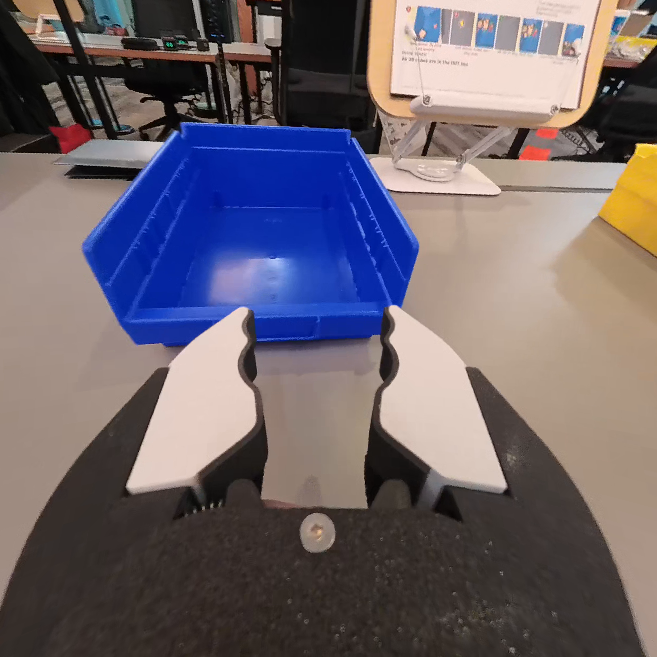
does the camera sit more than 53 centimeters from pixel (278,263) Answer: No
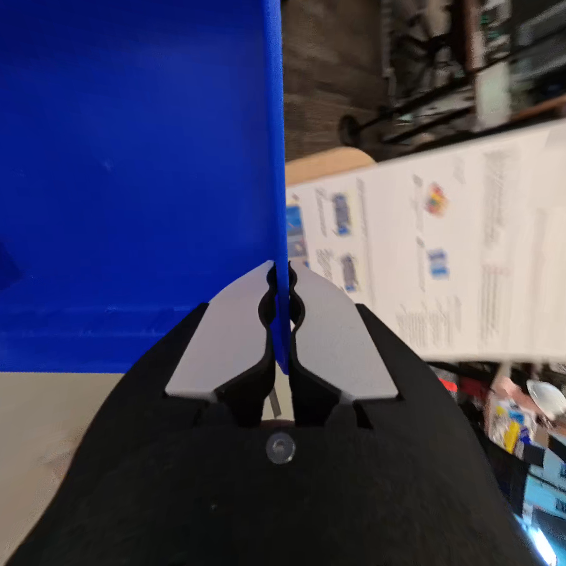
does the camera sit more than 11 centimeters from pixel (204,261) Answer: Yes
